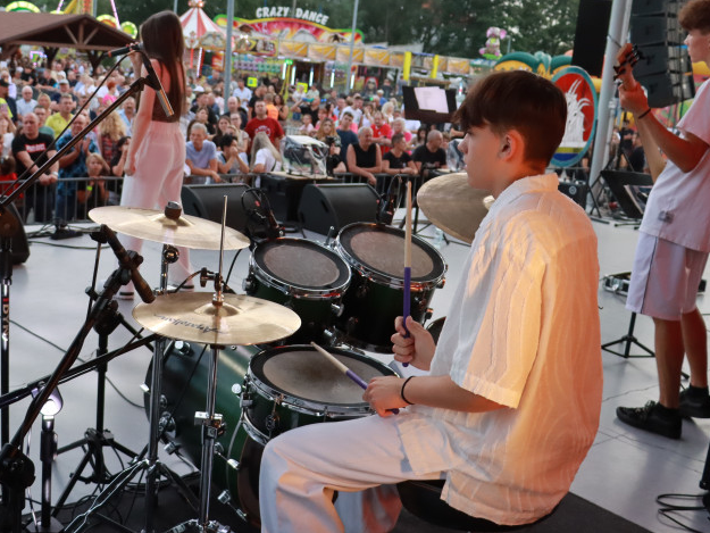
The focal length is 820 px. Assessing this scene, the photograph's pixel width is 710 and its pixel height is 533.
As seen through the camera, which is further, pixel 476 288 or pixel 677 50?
pixel 677 50

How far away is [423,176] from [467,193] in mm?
6267

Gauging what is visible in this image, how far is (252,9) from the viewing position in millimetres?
47800

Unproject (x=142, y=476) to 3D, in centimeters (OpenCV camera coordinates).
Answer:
(-85, 84, 322)

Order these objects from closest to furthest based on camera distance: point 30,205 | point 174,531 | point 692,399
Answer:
point 174,531
point 692,399
point 30,205

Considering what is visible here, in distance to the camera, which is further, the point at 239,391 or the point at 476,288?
the point at 239,391

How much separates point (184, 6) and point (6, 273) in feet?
156

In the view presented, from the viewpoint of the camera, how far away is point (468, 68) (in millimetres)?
40640

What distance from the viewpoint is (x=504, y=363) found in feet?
6.16

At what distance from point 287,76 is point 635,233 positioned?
79.2ft

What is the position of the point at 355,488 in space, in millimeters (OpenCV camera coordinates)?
(-2, 577, 2150)

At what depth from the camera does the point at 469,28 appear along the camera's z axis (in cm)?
6200

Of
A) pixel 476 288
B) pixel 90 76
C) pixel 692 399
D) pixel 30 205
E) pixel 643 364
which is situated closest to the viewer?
pixel 476 288

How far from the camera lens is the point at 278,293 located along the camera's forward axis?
133 inches

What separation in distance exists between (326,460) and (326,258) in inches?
68.7

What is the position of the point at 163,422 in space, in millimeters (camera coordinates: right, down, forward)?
(-766, 620, 3228)

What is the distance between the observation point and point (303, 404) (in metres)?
2.51

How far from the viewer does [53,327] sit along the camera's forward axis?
15.8 feet

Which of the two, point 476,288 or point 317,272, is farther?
point 317,272

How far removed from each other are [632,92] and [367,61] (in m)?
35.1

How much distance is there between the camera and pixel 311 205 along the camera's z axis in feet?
25.7

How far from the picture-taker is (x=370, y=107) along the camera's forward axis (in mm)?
20458

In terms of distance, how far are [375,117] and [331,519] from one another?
14816mm
